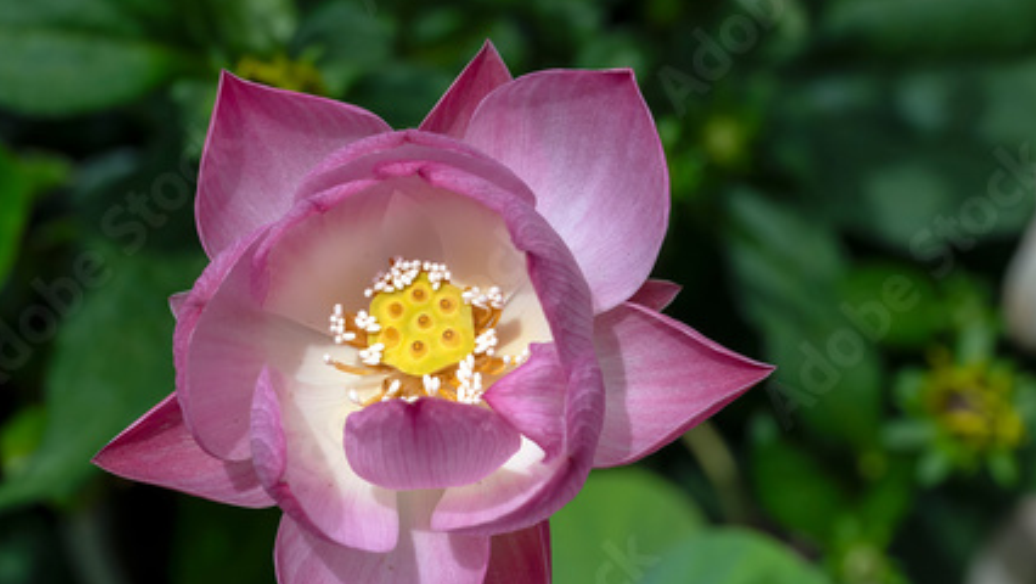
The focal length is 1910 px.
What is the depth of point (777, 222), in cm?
66.5
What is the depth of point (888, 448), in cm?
67.7
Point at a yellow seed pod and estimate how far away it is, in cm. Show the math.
Location: (424, 327)
Opposite edges: (370, 312), (473, 334)
Span in pixels = sqrt((473 - 370)^2 + (334 - 312)^2) = 105 px
Physical span ≈ 2.6 cm
Depth = focal length * physical span / span in pixels = 1910 * 2.6 / 105 = 47.3 cm
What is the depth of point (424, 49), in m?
0.644
